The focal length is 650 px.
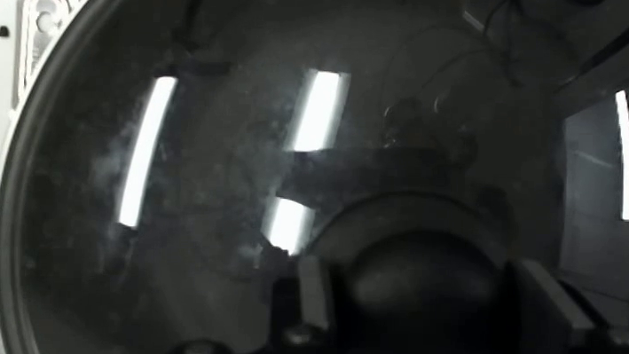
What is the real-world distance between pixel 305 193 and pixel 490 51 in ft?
0.231

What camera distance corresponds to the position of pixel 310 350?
4.71 inches

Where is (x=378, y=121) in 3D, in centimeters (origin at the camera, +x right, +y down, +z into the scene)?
(1.9, -1.6, 19.8)

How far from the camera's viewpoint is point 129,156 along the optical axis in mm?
204

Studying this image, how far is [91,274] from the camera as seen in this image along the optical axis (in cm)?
20.3

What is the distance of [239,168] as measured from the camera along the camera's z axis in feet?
0.657

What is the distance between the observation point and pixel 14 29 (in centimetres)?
33.2

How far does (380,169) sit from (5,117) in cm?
22.7

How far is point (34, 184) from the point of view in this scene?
201 millimetres

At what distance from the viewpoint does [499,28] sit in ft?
0.663

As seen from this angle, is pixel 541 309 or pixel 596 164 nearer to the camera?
pixel 541 309

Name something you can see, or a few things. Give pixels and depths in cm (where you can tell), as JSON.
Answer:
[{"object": "dark knob", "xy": [423, 272], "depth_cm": 15.4}, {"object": "glass lid", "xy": [223, 148]}]

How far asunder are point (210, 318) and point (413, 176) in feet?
0.256

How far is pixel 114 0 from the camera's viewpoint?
0.199 meters

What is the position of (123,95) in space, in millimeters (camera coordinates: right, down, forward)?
(-59, -25, 203)

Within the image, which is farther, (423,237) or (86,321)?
(86,321)

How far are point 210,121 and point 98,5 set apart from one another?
48 millimetres

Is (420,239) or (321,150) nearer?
(420,239)
